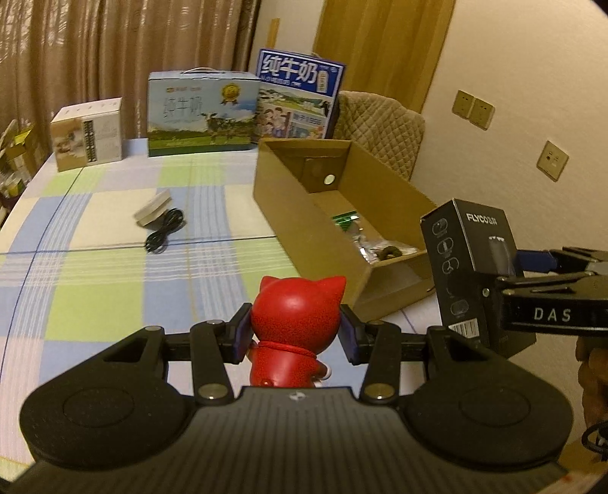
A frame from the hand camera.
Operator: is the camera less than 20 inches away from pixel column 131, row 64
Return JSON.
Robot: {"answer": false}
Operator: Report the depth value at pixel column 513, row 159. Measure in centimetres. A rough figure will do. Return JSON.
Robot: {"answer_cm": 65}
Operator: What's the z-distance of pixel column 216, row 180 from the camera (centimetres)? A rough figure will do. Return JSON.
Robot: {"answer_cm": 59}
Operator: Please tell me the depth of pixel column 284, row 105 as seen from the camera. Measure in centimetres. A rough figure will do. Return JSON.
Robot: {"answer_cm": 69}
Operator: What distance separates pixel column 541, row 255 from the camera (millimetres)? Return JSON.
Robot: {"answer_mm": 181}
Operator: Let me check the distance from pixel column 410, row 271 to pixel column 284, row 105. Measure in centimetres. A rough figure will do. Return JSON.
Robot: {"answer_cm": 56}
